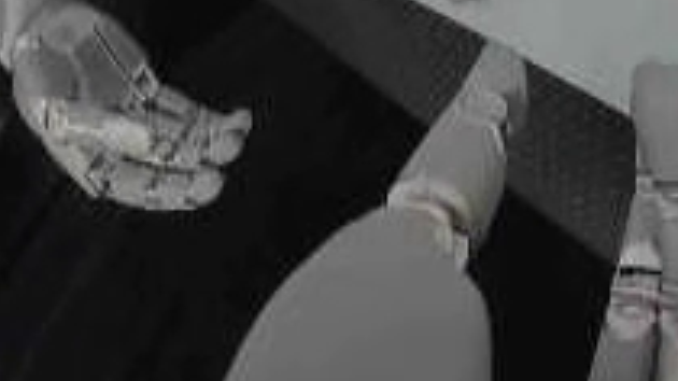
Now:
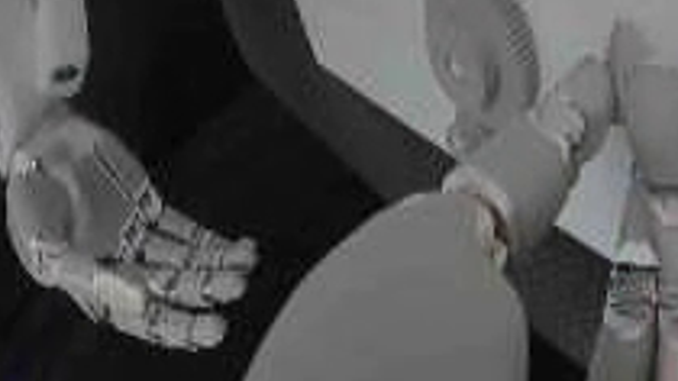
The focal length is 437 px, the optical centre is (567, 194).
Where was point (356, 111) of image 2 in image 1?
out of view
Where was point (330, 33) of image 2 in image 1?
out of view
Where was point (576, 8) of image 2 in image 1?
out of view
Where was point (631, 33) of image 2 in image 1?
out of view
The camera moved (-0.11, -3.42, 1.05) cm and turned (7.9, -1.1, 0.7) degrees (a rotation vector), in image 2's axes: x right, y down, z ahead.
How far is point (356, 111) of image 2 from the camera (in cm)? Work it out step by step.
In image 1: out of view, so can't triangulate
Depth by eye ≈ 33.9 cm
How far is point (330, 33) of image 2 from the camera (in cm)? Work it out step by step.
In image 1: out of view, so can't triangulate
Depth by eye ≈ 27.8 cm
